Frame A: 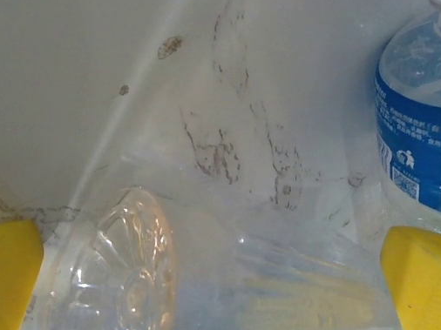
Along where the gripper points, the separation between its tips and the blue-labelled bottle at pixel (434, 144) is 1.9cm.
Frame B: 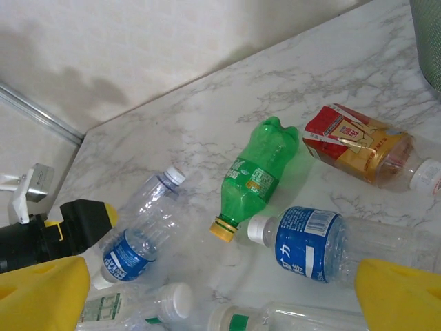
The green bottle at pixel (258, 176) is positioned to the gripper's right.
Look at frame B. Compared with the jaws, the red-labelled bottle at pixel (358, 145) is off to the right.
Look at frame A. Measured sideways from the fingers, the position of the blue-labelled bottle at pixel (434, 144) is 6.6cm right.
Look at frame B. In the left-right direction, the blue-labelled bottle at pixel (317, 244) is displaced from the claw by 7.9cm right.
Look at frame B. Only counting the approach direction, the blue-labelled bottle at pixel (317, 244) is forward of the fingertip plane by 11.0cm.
